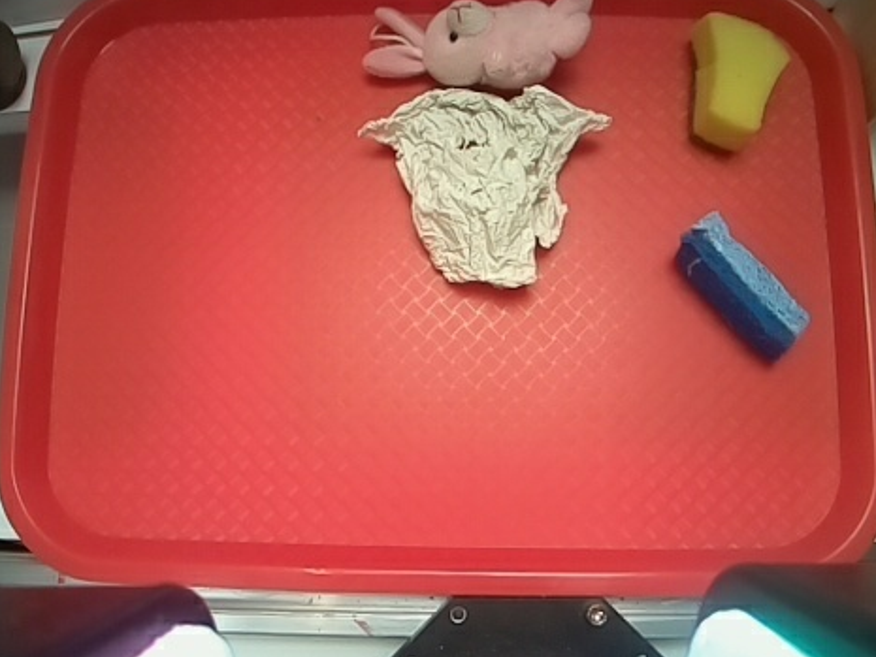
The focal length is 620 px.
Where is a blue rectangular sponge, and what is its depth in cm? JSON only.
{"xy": [743, 285], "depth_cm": 27.5}
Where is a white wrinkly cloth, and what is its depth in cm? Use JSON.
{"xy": [485, 172], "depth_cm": 29.1}
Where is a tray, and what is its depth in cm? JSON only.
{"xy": [242, 432], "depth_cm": 29.5}
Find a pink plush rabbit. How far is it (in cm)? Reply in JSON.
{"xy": [479, 32], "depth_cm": 29.2}
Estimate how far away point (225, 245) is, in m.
0.303
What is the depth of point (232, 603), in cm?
28.9
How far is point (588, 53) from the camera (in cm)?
30.9
